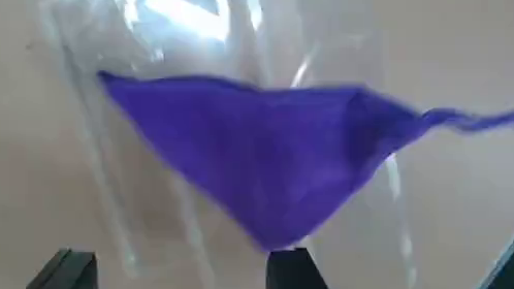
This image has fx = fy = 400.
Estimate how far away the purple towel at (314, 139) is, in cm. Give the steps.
Actual size ≈ 10.3 cm
Edges: (309, 233), (318, 87)
Size in pixels = √((318 - 309)² + (233 - 87)²) = 146 px
Depth = focal length · actual size / size in pixels = 400 · 10.3 / 146 = 28.2 cm
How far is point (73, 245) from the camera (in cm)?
43.3
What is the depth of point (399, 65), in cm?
41.2
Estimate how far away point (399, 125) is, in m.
0.227
